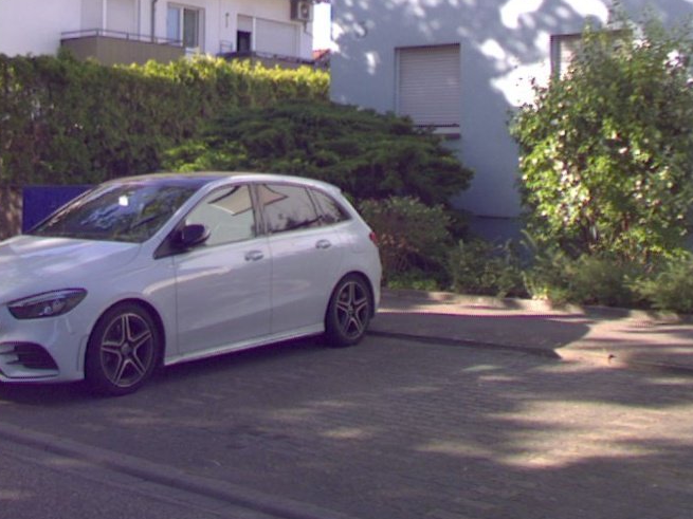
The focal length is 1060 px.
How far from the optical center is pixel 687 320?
1060cm

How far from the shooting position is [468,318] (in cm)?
1098

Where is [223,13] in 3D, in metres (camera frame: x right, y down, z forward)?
(-3.55, -6.95, 30.02)

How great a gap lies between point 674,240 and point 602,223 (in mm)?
807

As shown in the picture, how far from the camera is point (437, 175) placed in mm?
14038

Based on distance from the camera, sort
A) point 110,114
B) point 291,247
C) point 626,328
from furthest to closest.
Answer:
1. point 110,114
2. point 626,328
3. point 291,247

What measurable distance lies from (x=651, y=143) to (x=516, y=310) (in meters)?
2.20

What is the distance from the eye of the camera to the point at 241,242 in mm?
8399

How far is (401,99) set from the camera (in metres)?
15.6

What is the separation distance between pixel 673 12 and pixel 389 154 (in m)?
3.84

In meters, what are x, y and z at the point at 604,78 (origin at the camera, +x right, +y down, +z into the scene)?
(2.81, -1.96, 11.97)

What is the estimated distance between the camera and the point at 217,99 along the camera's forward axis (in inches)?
819

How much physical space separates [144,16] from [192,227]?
19468 millimetres

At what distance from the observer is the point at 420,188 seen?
13681 mm

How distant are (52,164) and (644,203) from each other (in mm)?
10247

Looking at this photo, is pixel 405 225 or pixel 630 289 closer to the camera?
pixel 630 289

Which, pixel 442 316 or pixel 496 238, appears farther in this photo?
pixel 496 238

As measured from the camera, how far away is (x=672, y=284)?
1079 centimetres

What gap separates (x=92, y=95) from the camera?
1804 centimetres

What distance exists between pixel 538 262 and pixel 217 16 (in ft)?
64.8

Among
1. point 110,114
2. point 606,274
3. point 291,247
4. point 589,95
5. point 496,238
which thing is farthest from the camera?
point 110,114

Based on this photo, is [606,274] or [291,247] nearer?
[291,247]

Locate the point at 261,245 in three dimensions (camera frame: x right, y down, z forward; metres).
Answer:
(-0.69, -0.11, 8.49)
